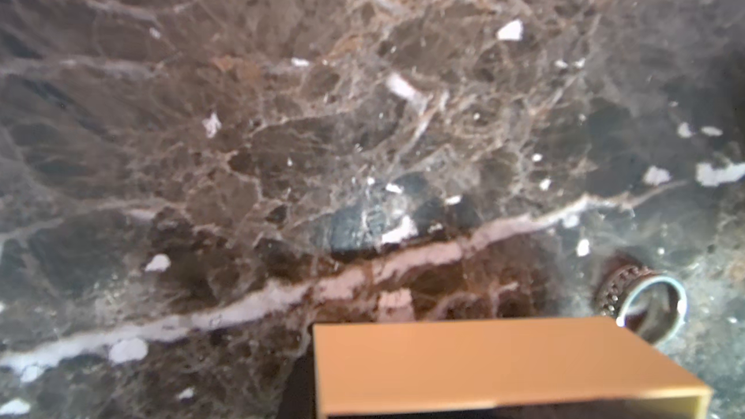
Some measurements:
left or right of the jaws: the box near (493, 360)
right

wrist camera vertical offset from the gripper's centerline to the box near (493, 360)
15 mm up

